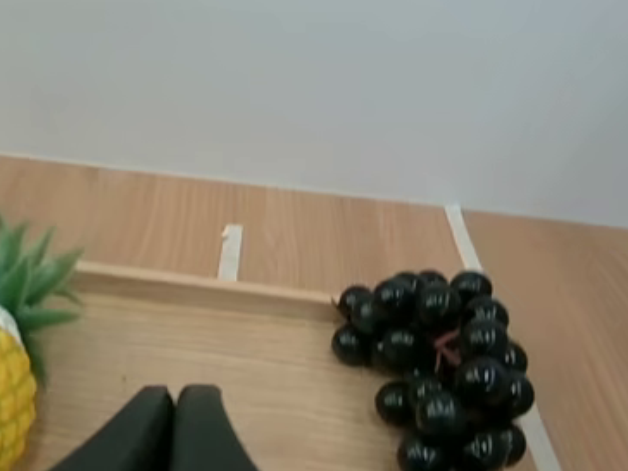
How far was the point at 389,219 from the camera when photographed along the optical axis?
0.497 m

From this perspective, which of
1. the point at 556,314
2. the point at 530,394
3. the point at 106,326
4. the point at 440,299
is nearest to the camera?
the point at 530,394

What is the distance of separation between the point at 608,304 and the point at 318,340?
0.207 metres

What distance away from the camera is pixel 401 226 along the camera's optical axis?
19.39 inches

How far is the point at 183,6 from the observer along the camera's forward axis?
43.6 centimetres

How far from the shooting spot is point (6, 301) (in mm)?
282

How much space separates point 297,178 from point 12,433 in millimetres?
307

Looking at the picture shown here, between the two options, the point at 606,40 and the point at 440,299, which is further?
the point at 606,40

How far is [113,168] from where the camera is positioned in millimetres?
499

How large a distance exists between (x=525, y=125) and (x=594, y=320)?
14.5 cm

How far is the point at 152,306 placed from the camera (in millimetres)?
367

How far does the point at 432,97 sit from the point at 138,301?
0.817 ft

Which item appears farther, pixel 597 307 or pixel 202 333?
pixel 597 307

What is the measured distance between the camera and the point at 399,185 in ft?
1.691

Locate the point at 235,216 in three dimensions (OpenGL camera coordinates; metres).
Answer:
(-0.056, 0.013, -0.470)

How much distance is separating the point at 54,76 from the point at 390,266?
0.881 feet

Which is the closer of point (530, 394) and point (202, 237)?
point (530, 394)

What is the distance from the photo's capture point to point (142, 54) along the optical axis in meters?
0.453

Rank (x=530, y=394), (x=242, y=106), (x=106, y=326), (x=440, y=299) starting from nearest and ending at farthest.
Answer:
(x=530, y=394), (x=440, y=299), (x=106, y=326), (x=242, y=106)

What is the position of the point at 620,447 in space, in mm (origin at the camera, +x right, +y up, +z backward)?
(154, -107, -352)

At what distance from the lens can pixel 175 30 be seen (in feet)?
1.457

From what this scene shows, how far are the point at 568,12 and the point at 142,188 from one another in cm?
31.2

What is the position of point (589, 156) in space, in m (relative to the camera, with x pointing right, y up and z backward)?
(0.200, 0.058, -0.507)
